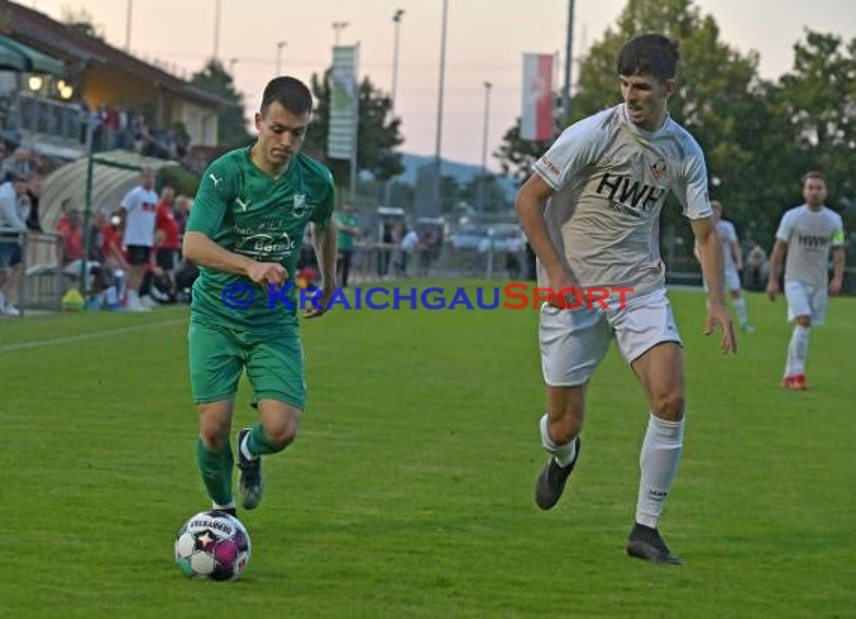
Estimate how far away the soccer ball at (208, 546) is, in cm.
743.4
